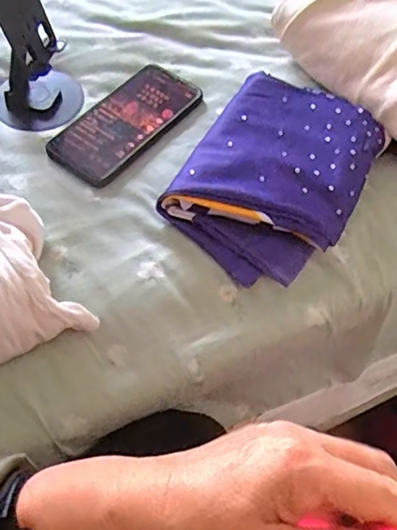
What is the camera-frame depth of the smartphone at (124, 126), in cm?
53.7
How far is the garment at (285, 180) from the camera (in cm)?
49.0
